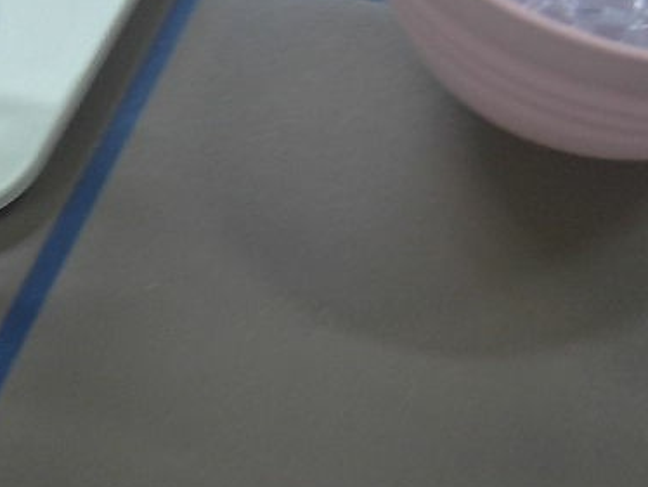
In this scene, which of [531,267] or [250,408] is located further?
[531,267]

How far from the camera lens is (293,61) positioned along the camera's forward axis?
12.59 inches

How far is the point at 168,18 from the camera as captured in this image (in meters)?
0.330

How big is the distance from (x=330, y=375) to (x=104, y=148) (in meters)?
0.119

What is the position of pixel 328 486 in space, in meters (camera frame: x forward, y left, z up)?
(0.238, -0.001, -0.071)

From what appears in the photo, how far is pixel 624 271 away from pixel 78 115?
0.675 ft

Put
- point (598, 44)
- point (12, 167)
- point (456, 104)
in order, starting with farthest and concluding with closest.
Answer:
point (456, 104) > point (12, 167) > point (598, 44)

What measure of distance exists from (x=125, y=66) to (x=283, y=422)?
156 millimetres

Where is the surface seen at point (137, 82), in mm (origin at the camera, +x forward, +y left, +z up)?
(312, 72, 62)

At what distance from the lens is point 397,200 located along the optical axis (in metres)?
0.289

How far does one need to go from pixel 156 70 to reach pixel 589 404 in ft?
0.658

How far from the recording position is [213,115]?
0.306 m

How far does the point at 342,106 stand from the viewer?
0.309m

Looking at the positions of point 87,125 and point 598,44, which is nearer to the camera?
point 598,44

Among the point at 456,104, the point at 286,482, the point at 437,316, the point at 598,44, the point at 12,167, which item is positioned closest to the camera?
the point at 598,44

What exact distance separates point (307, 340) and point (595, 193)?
12.0 centimetres

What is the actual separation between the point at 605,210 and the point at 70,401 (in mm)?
193

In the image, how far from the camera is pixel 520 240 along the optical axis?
282 mm

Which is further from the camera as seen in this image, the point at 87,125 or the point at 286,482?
the point at 87,125

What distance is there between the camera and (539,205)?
28.9 cm

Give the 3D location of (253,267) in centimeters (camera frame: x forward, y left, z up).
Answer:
(27.4, 2.4, -0.8)

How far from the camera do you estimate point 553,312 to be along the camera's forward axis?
26.8cm

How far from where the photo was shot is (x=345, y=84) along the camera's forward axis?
1.033 ft
